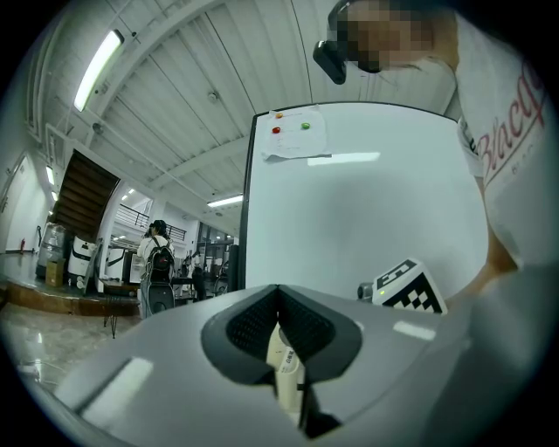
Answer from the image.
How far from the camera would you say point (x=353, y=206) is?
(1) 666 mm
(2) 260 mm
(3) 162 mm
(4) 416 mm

(2)

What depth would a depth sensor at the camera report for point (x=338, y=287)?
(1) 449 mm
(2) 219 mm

(2)

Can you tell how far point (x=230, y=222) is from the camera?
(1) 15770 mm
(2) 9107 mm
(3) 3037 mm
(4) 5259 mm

(3)

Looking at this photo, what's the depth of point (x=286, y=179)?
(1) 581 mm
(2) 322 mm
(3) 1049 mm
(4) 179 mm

(2)

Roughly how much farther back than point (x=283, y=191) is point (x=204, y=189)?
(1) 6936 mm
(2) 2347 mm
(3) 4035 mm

(2)

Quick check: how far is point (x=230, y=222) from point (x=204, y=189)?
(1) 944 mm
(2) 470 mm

(1)

